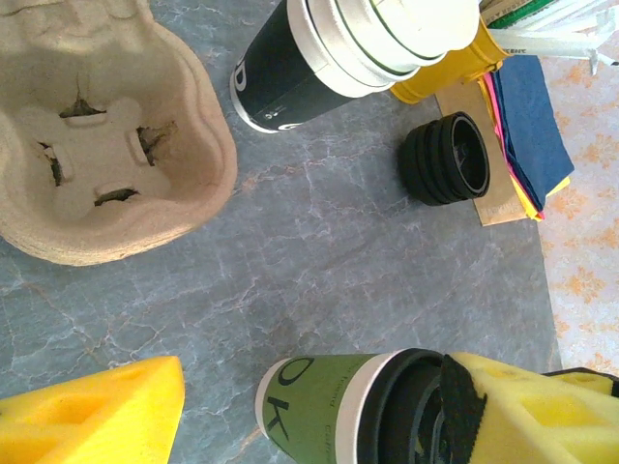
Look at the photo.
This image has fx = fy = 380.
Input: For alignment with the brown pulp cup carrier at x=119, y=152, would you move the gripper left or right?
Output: left
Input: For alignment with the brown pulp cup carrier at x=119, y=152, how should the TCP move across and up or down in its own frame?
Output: 10.1 cm to the left and 2.3 cm up
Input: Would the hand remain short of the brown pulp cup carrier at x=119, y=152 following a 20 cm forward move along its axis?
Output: no
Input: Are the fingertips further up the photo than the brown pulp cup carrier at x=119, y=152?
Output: no
